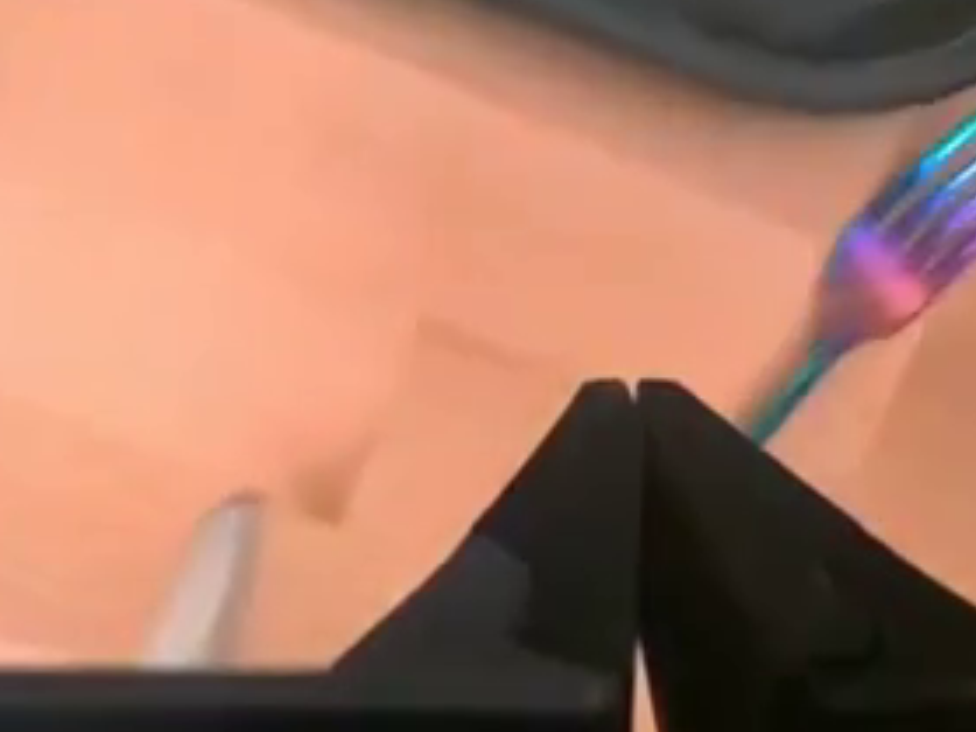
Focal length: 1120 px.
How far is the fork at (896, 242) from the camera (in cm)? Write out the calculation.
Physical span ≈ 2.4 cm
Opposite edges: (865, 207), (940, 291)
Span in pixels = √((940 − 865)² + (291 − 207)²) = 113 px
Distance = focal length × physical span ÷ span in pixels = 1120 × 2.4 ÷ 113 = 23.8 cm
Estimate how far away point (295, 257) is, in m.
0.229
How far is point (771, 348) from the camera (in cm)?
23.7
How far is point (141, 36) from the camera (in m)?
0.224
